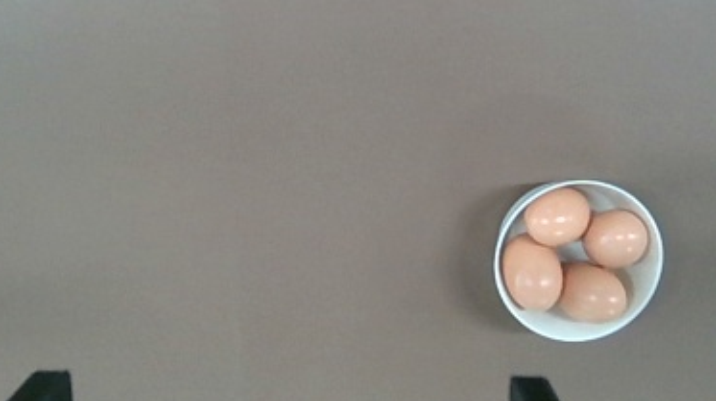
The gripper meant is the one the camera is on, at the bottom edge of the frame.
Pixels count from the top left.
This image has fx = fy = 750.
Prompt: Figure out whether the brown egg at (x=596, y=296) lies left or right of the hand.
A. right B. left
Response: A

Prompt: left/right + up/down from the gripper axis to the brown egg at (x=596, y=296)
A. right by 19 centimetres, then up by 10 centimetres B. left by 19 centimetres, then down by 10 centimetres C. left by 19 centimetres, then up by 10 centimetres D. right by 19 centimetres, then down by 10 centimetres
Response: D

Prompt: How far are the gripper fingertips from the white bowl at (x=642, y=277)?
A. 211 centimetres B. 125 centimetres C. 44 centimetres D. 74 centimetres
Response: C

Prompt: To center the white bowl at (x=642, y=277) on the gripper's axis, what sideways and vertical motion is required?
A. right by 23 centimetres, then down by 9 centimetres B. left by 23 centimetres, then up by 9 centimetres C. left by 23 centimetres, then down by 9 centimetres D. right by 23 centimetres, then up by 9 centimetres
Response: A

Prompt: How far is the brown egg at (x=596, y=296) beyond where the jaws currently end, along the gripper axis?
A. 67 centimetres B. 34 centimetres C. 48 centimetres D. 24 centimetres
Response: B

